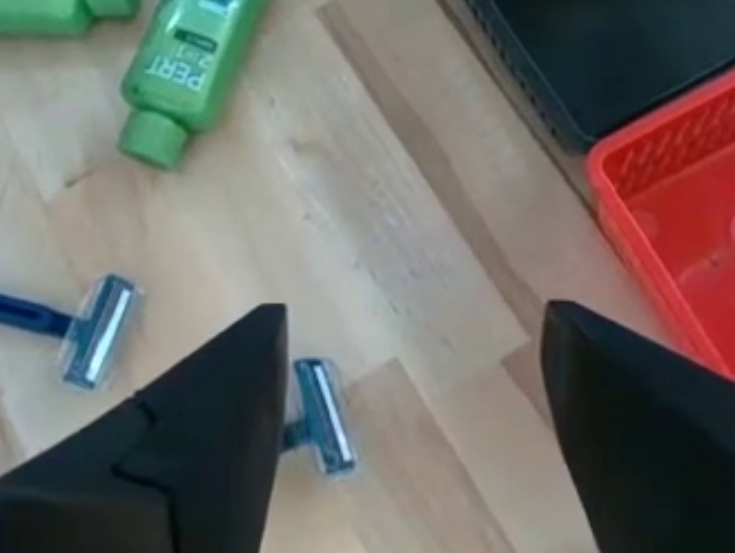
Query: Would moving the blue razor located at (317, 431) a bit to the left, as the camera sees it, bring it sideways closer to the green bottle located at (190, 56)? Format: JSON
Result: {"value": "yes"}
Query: To nest the blue razor located at (317, 431) onto the green bottle located at (190, 56), which horizontal direction must the blue razor located at (317, 431) move as the camera sees it: left or right? Format: JSON
Result: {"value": "left"}
Query: If the photo is revealed on screen with a downward wipe, which of the green bottle located at (190, 56) or the blue razor located at (317, 431) shows up first? Format: JSON
Result: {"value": "the green bottle"}
Query: Ranking the objects by how close they appear to the image's bottom edge, closest first, does the blue razor located at (317, 431) rank above the green bottle located at (190, 56)? Format: JSON
Result: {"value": "yes"}
